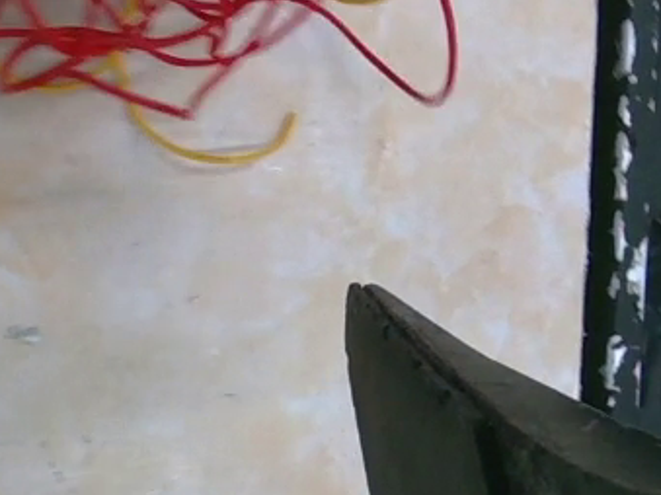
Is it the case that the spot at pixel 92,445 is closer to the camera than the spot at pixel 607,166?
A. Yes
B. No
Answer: A
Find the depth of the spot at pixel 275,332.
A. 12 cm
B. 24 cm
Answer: B
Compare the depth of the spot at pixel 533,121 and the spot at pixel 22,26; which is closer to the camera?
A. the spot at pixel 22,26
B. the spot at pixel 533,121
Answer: A
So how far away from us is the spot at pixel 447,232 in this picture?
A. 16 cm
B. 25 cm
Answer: B
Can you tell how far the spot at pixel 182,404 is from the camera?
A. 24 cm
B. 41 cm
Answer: A
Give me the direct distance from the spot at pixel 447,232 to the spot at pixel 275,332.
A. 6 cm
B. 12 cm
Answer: A
